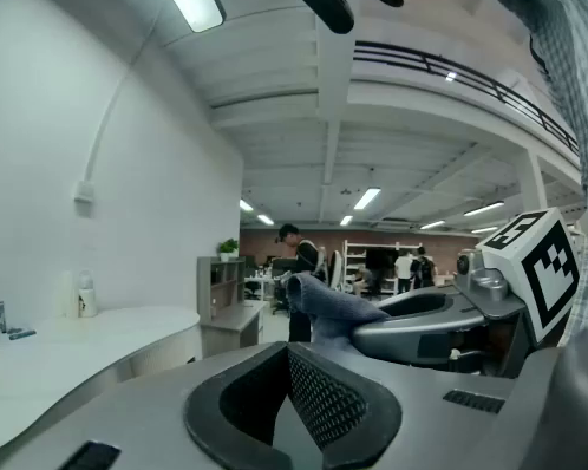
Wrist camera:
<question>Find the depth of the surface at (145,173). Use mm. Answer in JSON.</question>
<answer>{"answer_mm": 934}</answer>
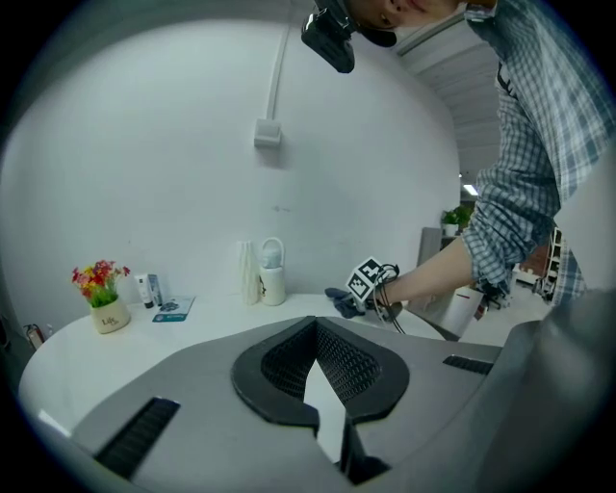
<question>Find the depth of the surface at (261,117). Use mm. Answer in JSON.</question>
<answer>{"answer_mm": 408}</answer>
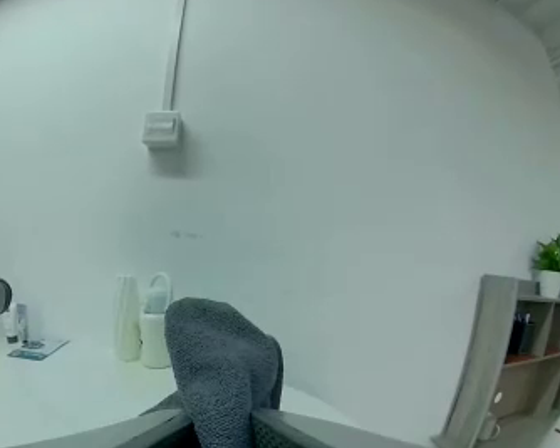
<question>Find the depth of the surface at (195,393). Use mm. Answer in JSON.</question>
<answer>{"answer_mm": 82}</answer>
